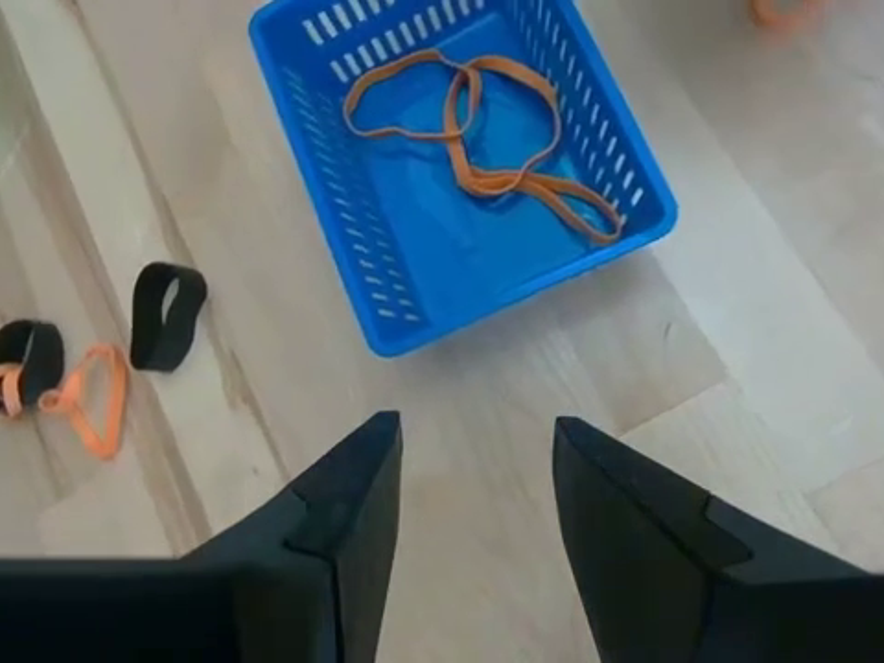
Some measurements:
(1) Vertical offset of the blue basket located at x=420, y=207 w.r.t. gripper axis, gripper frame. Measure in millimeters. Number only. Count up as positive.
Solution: 15
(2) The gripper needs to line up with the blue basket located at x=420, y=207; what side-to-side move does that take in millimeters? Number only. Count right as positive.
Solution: -13
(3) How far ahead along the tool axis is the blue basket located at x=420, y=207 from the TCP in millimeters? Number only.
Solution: 179
